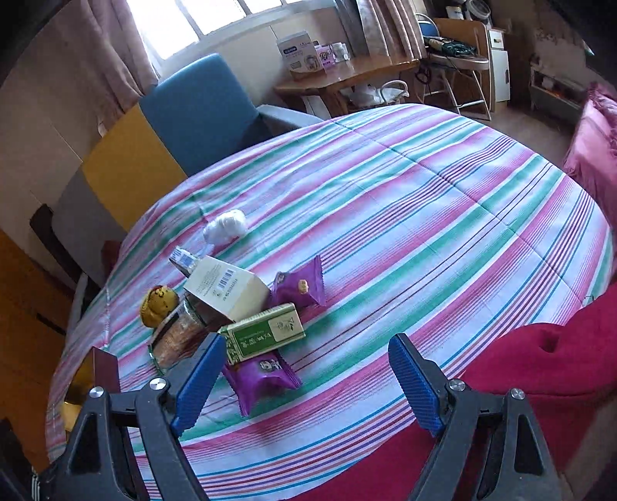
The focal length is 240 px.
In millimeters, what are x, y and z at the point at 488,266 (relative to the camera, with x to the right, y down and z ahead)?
(181, -3, 185)

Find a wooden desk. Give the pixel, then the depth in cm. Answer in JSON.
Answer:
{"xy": [346, 77], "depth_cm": 63.3}

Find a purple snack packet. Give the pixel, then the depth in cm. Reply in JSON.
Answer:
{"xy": [262, 380], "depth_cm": 17.9}

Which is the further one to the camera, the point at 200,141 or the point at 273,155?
the point at 200,141

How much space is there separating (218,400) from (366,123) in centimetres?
53.3

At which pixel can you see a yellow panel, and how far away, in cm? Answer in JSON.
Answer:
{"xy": [127, 162], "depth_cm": 67.5}

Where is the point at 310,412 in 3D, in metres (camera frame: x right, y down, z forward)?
(0.003, 0.124, 0.180)

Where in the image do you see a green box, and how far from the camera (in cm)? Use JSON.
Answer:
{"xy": [266, 333], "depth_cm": 19.5}

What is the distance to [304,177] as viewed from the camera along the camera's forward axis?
372mm

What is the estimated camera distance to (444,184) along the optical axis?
10.31 inches

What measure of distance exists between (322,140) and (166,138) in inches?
26.96

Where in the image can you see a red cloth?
(540, 365)

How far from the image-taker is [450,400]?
0.204 ft

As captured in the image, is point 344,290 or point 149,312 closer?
point 344,290

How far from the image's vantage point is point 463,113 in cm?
114.7

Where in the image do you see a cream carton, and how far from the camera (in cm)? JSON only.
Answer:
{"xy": [227, 289], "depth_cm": 22.9}

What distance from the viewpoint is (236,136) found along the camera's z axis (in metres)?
0.802

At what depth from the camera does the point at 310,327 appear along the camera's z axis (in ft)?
0.748

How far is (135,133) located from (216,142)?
0.357 meters

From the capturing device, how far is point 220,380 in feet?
0.750

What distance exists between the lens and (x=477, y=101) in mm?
1008

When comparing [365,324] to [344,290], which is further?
[344,290]

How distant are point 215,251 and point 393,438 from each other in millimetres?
343
